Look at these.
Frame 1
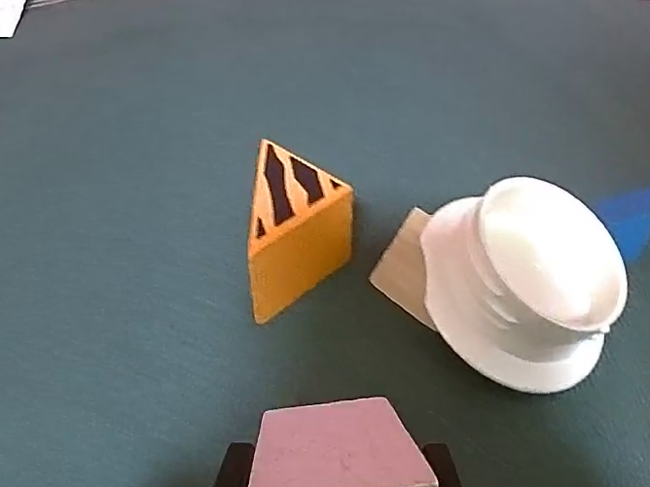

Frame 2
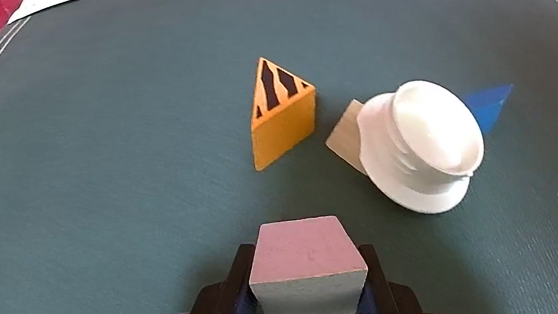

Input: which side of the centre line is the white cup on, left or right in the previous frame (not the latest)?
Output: Right
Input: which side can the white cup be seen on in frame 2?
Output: Right
